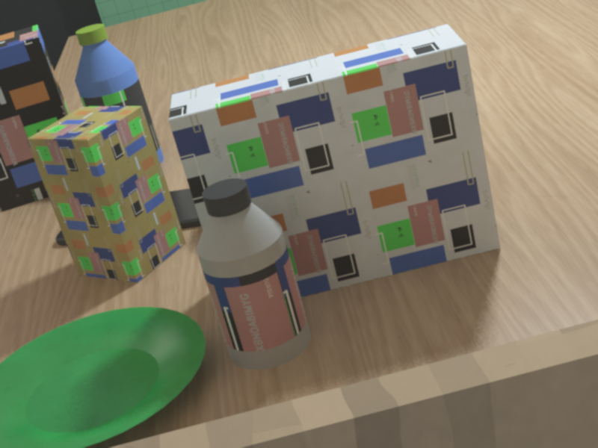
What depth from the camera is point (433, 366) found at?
359 millimetres

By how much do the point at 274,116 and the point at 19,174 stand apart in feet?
1.50

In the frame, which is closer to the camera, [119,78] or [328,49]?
[119,78]

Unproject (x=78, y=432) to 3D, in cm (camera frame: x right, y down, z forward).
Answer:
(-14.3, 13.6, 64.2)

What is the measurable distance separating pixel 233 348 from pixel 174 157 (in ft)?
1.46

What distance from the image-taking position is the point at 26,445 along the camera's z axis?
631 millimetres

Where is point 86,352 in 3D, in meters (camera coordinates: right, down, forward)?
(-0.158, 0.095, 0.736)

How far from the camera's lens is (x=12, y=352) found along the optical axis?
77.4cm

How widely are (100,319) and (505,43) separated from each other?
633 mm

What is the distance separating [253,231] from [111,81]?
436 millimetres

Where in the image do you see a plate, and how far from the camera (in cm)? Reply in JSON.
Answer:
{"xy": [96, 377], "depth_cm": 70.3}

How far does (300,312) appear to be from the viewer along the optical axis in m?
0.67

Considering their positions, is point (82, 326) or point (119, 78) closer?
point (82, 326)

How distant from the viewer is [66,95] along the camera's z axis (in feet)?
4.64

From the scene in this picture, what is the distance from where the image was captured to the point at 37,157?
817 mm

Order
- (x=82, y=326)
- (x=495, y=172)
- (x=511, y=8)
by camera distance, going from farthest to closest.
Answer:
(x=511, y=8)
(x=495, y=172)
(x=82, y=326)

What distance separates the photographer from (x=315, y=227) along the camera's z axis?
2.359 feet

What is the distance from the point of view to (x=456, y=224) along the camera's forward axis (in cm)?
72.7
